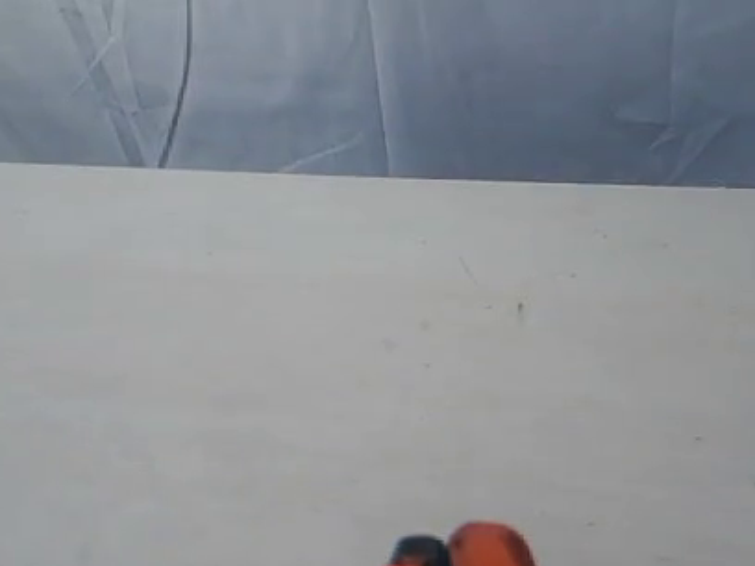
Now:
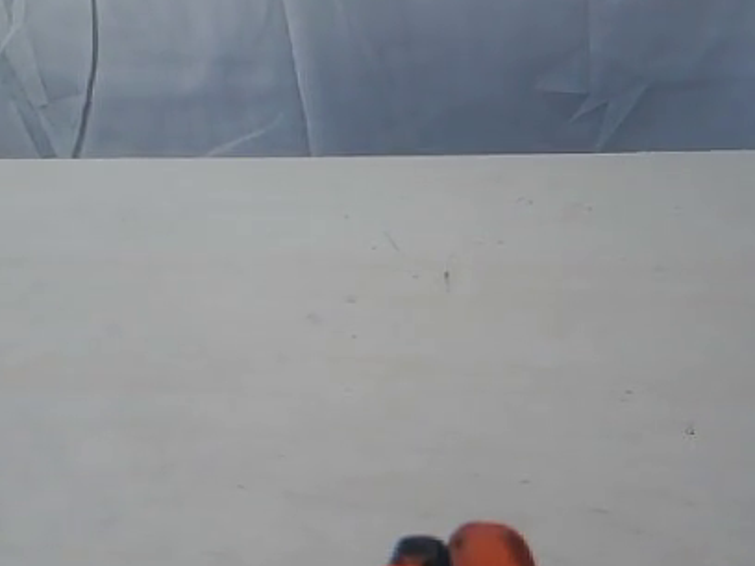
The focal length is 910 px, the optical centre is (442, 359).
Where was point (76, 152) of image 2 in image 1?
[163, 160]
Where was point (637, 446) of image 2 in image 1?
[705, 495]
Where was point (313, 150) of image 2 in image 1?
[392, 170]
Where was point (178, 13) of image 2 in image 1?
[269, 31]
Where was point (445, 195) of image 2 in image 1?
[520, 224]
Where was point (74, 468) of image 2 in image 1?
[161, 481]
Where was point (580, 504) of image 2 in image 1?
[646, 550]
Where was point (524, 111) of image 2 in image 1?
[601, 139]
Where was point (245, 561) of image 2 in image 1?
out of view
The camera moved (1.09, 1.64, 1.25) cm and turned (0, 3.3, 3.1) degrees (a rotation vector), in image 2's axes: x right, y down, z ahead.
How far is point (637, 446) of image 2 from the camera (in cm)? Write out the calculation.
Match in image 1: (705, 495)
Lens distortion: small
Without the rotation = (705, 495) rotated by (0, -3.3, -3.1) degrees = (656, 480)
Shift in y = 480 - 446 = 34 px
Pixels from centre = 480 - 359 = 121 px
Depth = (focal length * move down - pixels from centre * move ahead) / shift = (910 * 1.64 - 121 * 1.25) / 34 = (1492.4 - 151.25) / 34 = 1341.15 / 34 = 39.4 cm
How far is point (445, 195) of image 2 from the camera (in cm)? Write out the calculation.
Match in image 1: (520, 224)
Lens distortion: small
Without the rotation = (520, 224) rotated by (0, -3.3, -3.1) degrees = (460, 222)
Shift in y = 222 - 195 = 27 px
Pixels from centre = 222 - 359 = -137 px
Depth = (focal length * move down - pixels from centre * move ahead) / shift = (910 * 1.64 - (-137) * 1.25) / 27 = (1492.4 - (-171.25)) / 27 = 1663.65 / 27 = 61.6 cm
